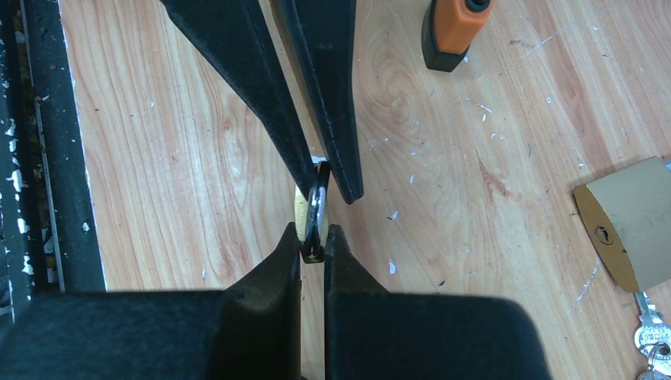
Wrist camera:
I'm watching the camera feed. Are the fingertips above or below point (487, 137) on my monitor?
Below.

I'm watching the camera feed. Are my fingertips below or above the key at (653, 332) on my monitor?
Above.

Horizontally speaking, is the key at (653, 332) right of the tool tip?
Yes.

